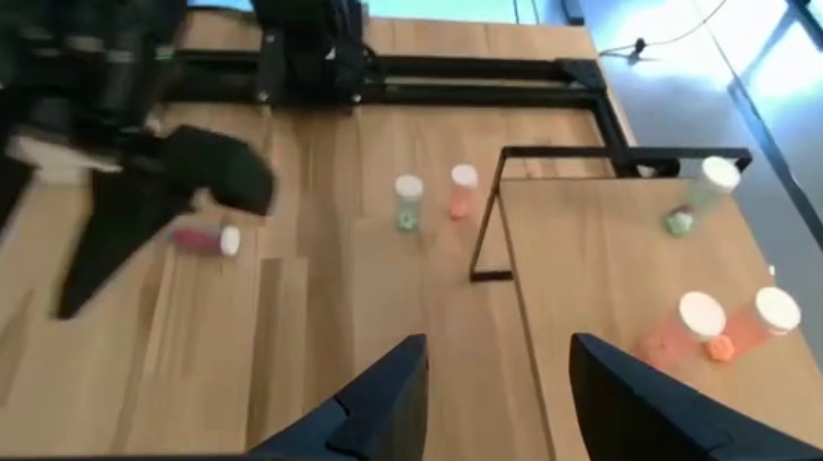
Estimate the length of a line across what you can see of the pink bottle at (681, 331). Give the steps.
Physical span ~ 2.3 cm
Edges: (669, 319), (699, 348)
Apparent span = sqrt((699 - 669)**2 + (348 - 319)**2) = 42 px
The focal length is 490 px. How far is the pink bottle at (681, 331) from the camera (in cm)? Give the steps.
Depth = focal length * physical span / apparent span = 490 * 2.3 / 42 = 26.8 cm
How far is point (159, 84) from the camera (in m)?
0.226
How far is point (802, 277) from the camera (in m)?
1.653
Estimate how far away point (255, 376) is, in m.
0.414
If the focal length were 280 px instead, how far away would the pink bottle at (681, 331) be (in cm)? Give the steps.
Depth = focal length * physical span / apparent span = 280 * 2.3 / 42 = 15.3 cm
